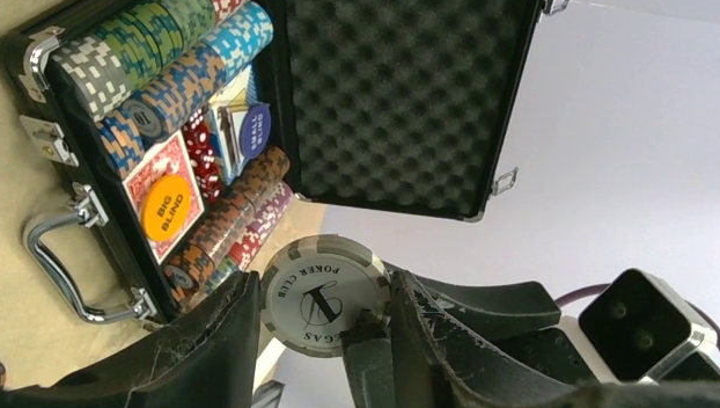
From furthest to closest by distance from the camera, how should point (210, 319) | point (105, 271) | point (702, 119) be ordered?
1. point (702, 119)
2. point (105, 271)
3. point (210, 319)

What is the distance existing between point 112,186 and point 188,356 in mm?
234

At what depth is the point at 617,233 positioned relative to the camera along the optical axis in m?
0.73

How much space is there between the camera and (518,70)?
0.41m

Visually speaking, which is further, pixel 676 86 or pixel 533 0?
pixel 676 86

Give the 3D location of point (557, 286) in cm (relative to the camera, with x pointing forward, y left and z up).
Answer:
(74.6, -29.3, -12.3)

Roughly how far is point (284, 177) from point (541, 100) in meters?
0.47

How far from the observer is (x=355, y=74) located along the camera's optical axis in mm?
444

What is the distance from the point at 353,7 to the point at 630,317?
29.9 centimetres

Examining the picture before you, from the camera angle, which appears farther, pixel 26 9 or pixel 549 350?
pixel 26 9

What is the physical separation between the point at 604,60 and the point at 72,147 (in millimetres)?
764

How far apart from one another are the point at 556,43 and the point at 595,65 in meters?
0.07

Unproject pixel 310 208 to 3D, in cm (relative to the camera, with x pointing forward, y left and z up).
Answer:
(73.3, 7.3, -0.6)

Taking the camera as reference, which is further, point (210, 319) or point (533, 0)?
point (533, 0)

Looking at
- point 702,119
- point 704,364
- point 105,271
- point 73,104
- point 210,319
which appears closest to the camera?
point 210,319

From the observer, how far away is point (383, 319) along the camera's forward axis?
14.7 centimetres

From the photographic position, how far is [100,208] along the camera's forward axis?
0.28 metres

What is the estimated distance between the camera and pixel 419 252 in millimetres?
795

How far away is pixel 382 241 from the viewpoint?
0.81 meters

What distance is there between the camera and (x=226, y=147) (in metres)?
0.41

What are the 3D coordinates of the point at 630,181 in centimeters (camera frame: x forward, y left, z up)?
(74.0, -40.0, 3.4)

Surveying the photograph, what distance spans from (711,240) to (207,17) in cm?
73.5

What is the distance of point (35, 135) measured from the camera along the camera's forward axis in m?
0.25
